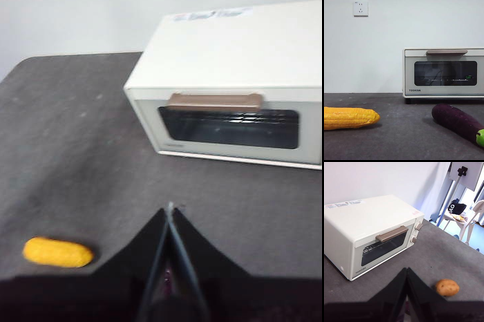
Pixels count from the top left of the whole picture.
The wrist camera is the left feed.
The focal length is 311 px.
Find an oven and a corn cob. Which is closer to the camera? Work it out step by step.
Oven: at (258, 83), depth ~ 41.4 cm
Corn cob: at (57, 251), depth ~ 52.9 cm
Compare the depths: 41.4 < 52.9
Closer: oven
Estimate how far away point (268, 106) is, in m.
0.44
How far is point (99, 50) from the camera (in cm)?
97.6
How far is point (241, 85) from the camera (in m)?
0.42
